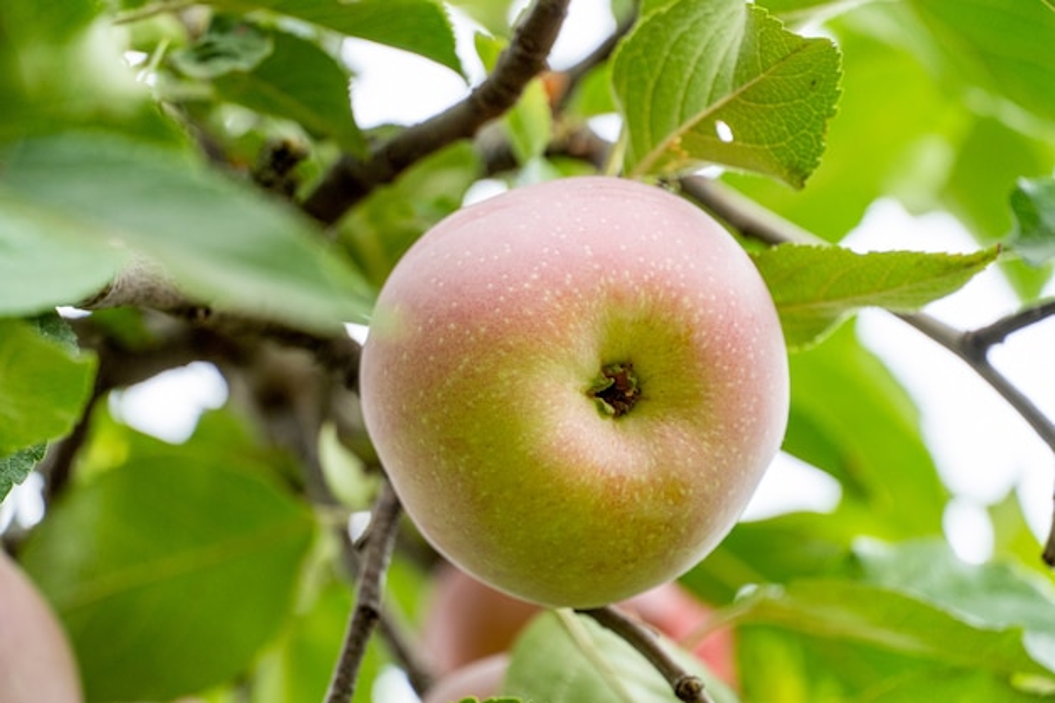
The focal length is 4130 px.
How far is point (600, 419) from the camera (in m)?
0.685
